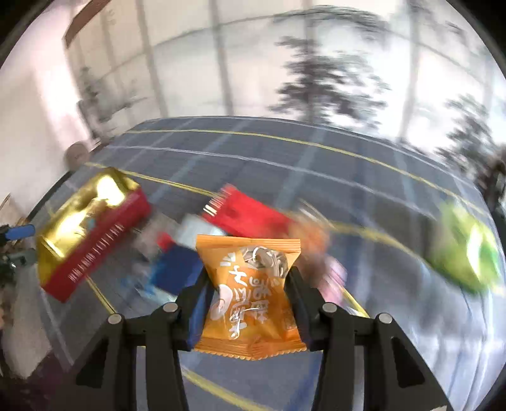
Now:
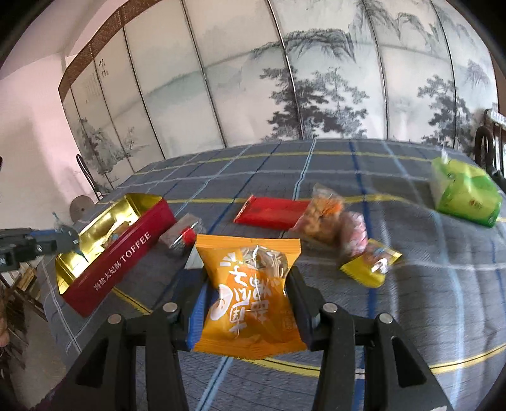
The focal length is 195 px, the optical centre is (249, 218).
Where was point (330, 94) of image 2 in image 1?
[351, 76]
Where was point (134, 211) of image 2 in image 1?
[116, 184]
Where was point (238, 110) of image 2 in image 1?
[248, 73]
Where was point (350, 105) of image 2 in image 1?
[369, 93]
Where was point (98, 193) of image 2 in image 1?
[95, 140]
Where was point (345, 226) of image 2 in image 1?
[320, 275]
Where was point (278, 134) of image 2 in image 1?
[287, 105]
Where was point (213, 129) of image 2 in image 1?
[220, 90]
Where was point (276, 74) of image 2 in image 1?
[296, 44]
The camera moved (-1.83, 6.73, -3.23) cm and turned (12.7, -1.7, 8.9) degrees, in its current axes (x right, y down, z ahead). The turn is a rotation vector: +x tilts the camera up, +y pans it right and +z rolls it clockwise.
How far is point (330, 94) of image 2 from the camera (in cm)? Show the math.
Same point in image 1: (351, 76)
Lens distortion: too large to triangulate
Depth by eye: about 76.4 cm
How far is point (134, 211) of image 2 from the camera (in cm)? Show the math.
Same point in image 1: (116, 184)
Lens distortion: too large to triangulate
Depth by eye: about 39.7 cm
